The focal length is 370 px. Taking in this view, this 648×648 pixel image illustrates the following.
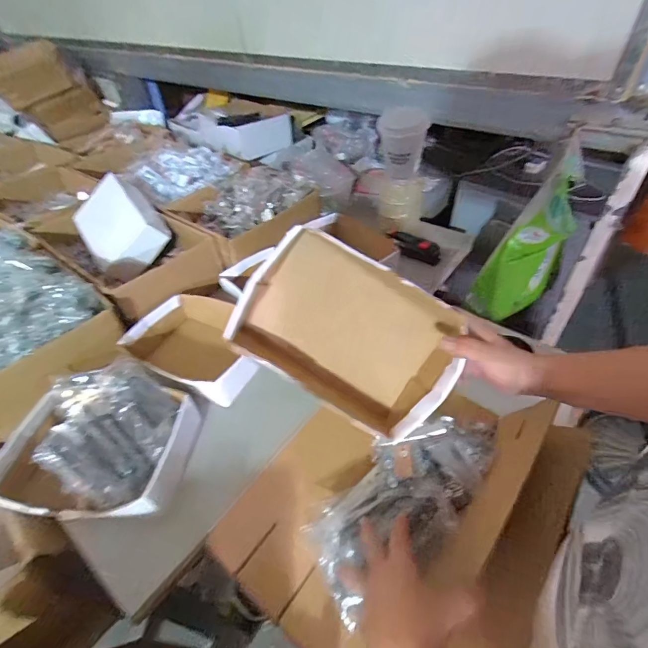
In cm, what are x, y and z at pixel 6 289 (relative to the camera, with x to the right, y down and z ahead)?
(-52.3, -5.6, 61.4)

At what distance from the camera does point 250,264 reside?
2.663 ft

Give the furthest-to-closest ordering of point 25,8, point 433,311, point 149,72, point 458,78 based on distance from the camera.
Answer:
point 25,8 → point 149,72 → point 458,78 → point 433,311

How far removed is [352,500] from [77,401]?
45.1cm

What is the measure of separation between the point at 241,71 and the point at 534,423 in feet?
3.552

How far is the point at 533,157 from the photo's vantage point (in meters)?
1.035

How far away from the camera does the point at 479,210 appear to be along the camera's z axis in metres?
1.098

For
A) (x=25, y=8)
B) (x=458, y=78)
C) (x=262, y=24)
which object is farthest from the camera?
(x=25, y=8)

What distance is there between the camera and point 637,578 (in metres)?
0.222

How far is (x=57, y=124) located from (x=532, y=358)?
180.0 cm

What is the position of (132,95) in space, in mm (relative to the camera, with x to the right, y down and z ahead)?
(-767, -915, 1492)

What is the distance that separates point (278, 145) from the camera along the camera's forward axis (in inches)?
50.80

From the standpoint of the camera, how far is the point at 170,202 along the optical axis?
0.953m

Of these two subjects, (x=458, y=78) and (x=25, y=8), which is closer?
(x=458, y=78)

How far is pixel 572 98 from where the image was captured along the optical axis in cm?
68.0

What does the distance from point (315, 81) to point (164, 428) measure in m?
0.858

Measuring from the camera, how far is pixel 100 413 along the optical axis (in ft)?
1.819

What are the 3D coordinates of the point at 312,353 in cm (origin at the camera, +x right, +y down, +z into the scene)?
(-1.8, 4.5, 56.1)

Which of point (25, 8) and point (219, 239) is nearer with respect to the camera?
point (219, 239)

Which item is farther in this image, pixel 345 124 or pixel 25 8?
pixel 25 8

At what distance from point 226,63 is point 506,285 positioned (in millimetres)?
933

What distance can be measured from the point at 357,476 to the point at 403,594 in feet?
0.667

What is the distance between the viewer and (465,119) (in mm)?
798
